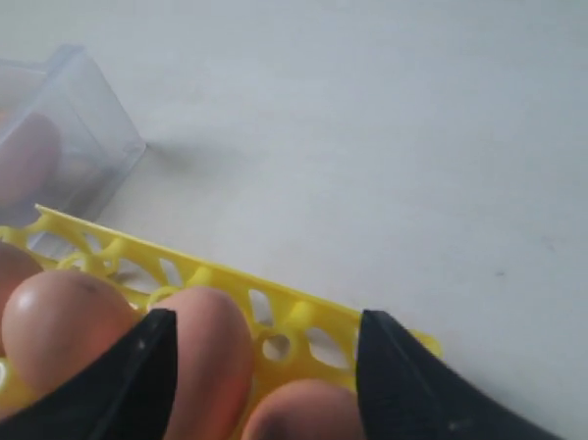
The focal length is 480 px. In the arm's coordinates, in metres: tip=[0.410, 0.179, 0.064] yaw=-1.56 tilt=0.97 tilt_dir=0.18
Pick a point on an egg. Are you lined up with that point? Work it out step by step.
Egg: at (303, 425)
Spot straight below the gripper: (292, 375)
Gap right in the picture ≈ 0.004 m
Gap up in the picture ≈ -0.015 m
Picture right, in the arm's axes = (cos(yaw), sin(yaw)) = (cos(-1.56), sin(-1.56)) = (0.011, -1.000)
Picture up, in the arm's axes = (-sin(yaw), cos(yaw)) = (1.000, 0.011)
Move = gap right · picture right + gap up · picture up = 0.004 · (0.011, -1.000) + (-0.015) · (1.000, 0.011) = (-0.015, -0.004) m
Goal = tip + move = (0.410, 0.179) + (-0.015, -0.004) = (0.395, 0.175) m
Distance to move = √((-0.015)² + (-0.004)²) = 0.016 m
Lined up (within 0.02 m)? 0.016 < 0.02, so yes
